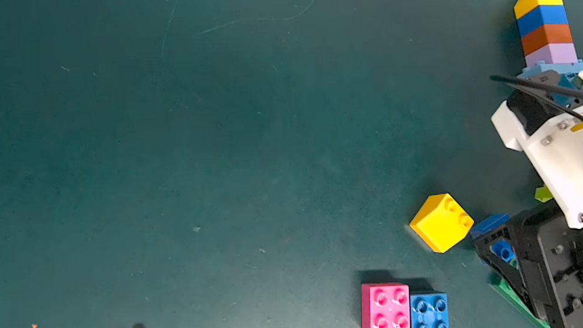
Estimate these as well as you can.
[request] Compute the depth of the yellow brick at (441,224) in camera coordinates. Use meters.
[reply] 0.313 meters
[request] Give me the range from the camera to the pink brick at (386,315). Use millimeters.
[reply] 294 millimeters
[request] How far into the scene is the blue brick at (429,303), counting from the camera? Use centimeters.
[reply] 31.0 centimeters
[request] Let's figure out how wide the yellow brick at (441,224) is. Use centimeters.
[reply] 3.8 centimeters
